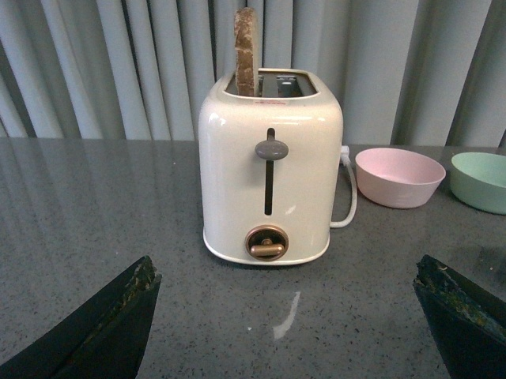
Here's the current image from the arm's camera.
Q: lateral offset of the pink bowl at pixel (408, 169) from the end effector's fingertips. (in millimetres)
right 224 millimetres
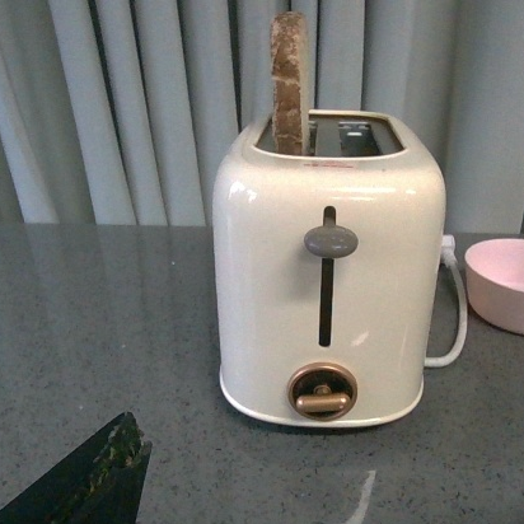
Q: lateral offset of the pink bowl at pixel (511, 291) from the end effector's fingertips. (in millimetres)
right 156 millimetres
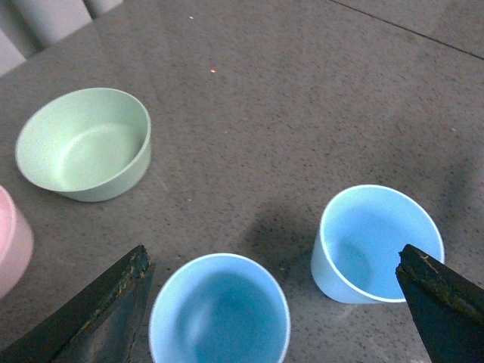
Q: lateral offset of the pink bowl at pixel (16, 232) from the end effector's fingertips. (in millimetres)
left 179 millimetres
